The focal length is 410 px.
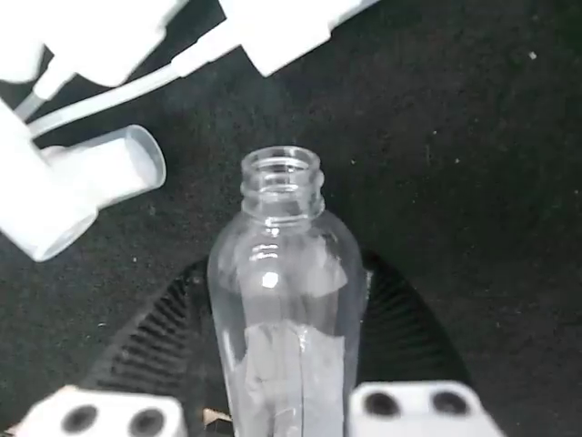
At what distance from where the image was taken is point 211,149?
0.378ft

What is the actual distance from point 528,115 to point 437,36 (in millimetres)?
32

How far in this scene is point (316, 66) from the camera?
0.341ft

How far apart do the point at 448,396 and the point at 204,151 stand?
0.274ft

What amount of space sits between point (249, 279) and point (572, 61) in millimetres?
97

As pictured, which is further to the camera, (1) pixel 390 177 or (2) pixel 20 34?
(1) pixel 390 177

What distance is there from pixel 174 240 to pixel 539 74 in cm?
11.0

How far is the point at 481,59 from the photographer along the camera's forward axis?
101 mm

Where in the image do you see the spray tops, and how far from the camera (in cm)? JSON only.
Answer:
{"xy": [82, 191], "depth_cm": 10.5}

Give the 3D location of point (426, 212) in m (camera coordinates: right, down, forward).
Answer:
(0.041, 0.000, 0.121)

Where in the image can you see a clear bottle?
[281, 301]

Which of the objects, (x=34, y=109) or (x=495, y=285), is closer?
(x=34, y=109)

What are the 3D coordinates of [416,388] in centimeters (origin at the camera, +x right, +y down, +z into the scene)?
(2.6, 3.4, 8.1)

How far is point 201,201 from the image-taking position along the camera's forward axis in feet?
0.402

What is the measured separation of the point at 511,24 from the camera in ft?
0.320

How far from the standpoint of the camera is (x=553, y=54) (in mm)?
100

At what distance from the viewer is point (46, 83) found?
101 millimetres

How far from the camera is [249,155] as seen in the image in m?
0.114
